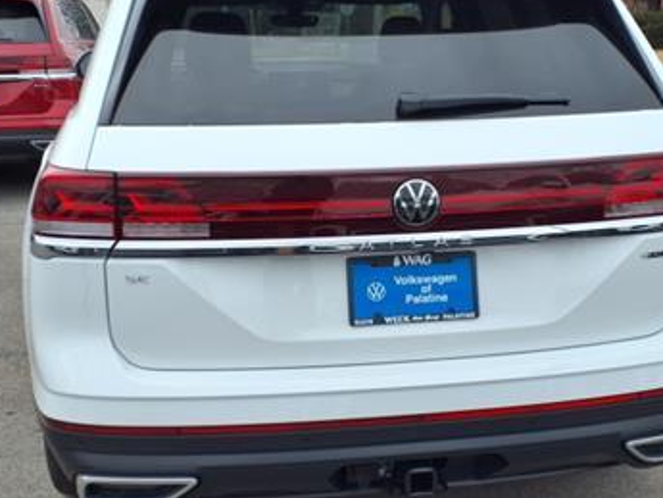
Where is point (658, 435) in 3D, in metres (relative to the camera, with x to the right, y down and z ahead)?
(0.87, 0.49, 2.45)

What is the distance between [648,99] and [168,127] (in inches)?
50.8

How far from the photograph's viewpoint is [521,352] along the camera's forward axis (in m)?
2.38

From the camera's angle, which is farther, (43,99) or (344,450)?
(43,99)

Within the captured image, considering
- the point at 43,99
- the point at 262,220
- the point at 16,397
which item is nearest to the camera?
the point at 262,220

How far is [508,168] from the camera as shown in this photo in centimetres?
228

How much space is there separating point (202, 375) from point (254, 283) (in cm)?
26

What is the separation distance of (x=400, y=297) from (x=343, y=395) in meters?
0.28

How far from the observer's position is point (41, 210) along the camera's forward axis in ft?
7.57

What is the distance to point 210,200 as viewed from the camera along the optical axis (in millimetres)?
2211

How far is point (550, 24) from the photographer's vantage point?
2634 millimetres

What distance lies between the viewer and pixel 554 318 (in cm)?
238

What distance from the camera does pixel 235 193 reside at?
2210 mm

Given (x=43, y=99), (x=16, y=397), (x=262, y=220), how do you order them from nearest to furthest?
1. (x=262, y=220)
2. (x=16, y=397)
3. (x=43, y=99)

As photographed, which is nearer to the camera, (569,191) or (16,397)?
(569,191)

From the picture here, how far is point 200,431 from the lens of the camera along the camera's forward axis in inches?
90.0

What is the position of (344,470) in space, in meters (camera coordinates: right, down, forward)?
(0.03, 0.55, 2.36)

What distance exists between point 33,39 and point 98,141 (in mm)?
6097

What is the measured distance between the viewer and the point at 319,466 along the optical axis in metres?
2.31

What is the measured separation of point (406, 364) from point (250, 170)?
0.62m

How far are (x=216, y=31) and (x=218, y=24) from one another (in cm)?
3

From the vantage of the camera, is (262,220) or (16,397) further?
(16,397)

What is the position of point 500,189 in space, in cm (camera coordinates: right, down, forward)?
(42, -15, 228)
